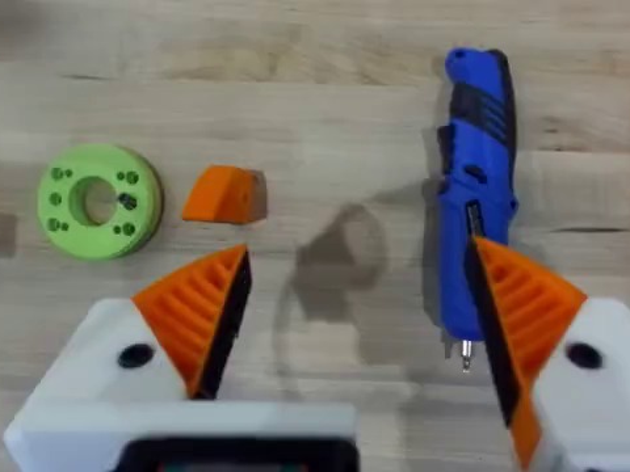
1. How far from the camera would you say the screwdriver near <474, 184> is? Use a full sentence.
The picture puts the screwdriver near <474, 184> at a depth of 32.0 cm.
2. I'd like the distance from the camera to the point at <17, 334>. Use a full sentence.
In camera coordinates, the point at <17, 334> has a depth of 39.9 cm.
3. Taking depth into account, what's the distance between the screwdriver near <474, 184> and the point at <294, 133>? Reply in plain English.
Straight-line distance, the screwdriver near <474, 184> to the point at <294, 133>: 14.2 cm.
4. How much is the distance from the point at <377, 421> to the point at <17, 334>? Use a full sentence.
A string stretched from the point at <377, 421> to the point at <17, 334> would measure 29.3 cm.
5. Can you tell how far the point at <155, 119> is from the camera? Use a full sentence.
From the viewpoint of this photo, the point at <155, 119> is 38.5 cm away.
6. What's the length of the vector from the point at <484, 446> to the point at <523, 62>? Use a full sentence.
From the point at <484, 446> to the point at <523, 62> it is 29.5 cm.
